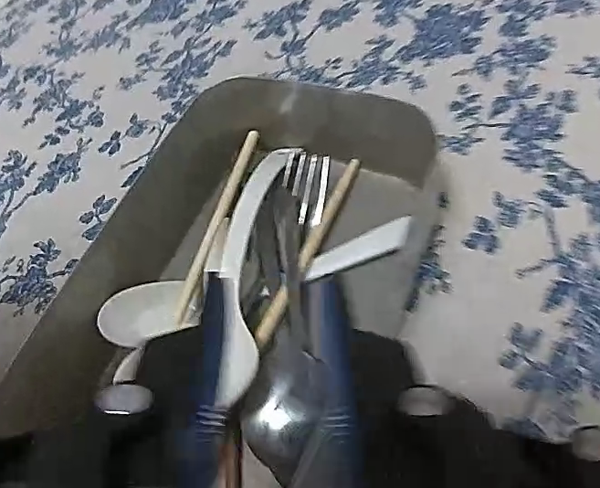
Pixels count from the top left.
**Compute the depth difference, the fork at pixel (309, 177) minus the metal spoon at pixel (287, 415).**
Around 5.3 cm.

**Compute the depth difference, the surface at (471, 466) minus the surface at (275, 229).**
Around -19.4 cm.

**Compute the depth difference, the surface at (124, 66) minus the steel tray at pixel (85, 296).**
Around 15.4 cm.

